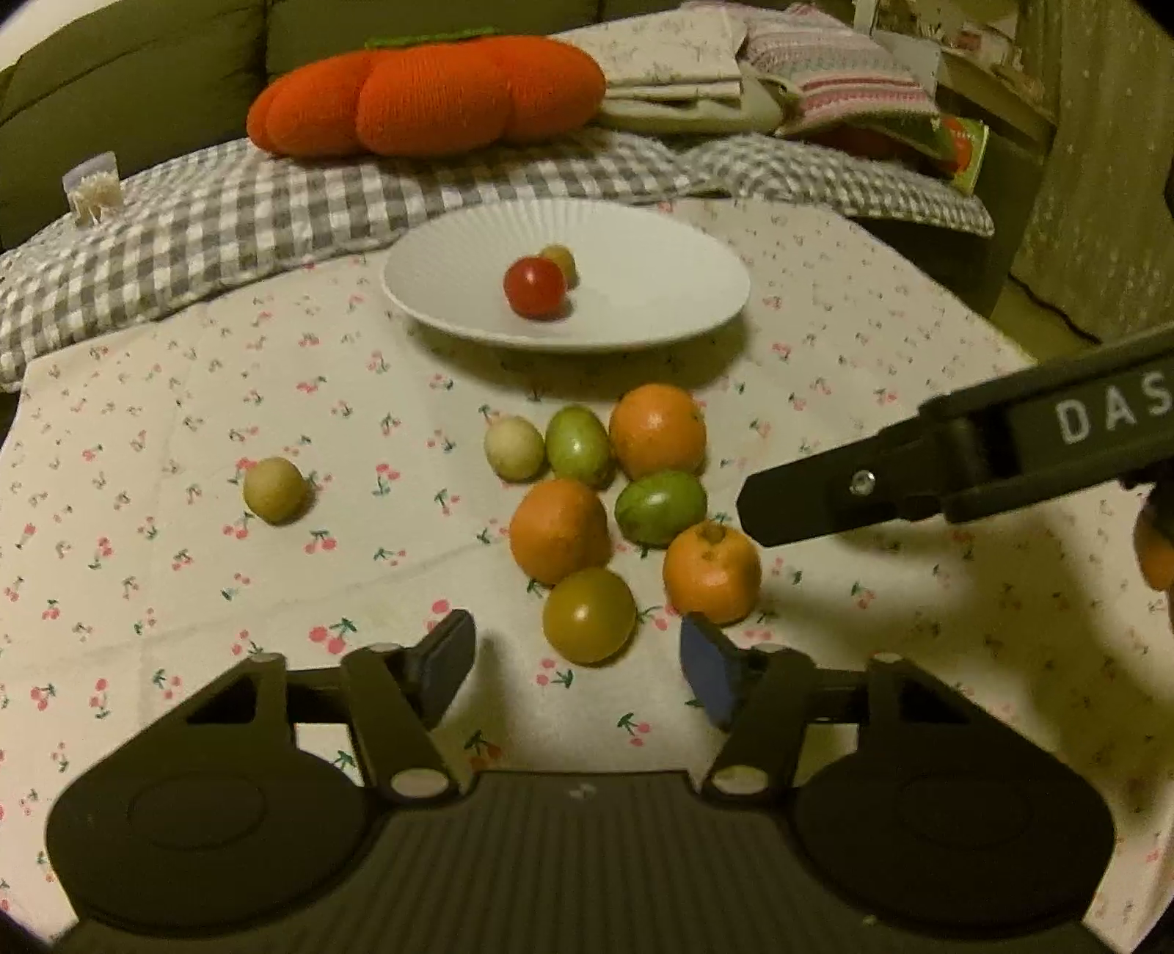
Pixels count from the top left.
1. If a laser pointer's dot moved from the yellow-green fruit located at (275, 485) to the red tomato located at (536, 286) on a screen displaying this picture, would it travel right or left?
right
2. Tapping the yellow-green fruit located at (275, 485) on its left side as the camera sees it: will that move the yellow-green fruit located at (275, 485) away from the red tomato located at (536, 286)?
no
